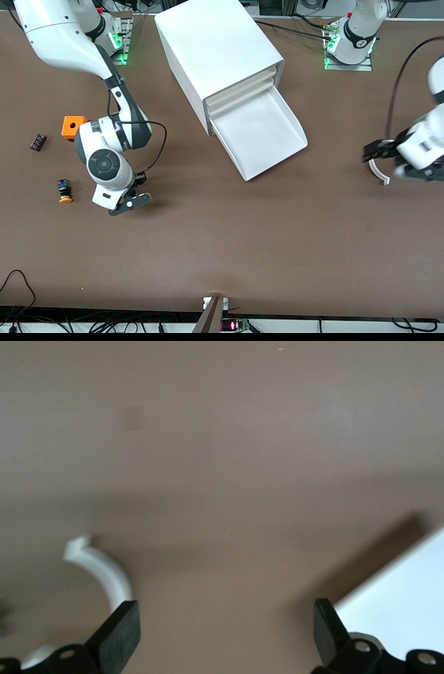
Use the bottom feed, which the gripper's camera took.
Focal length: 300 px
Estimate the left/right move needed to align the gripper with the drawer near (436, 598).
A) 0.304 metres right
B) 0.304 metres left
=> A) 0.304 metres right
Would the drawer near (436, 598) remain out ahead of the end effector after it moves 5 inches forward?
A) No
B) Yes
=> B) Yes
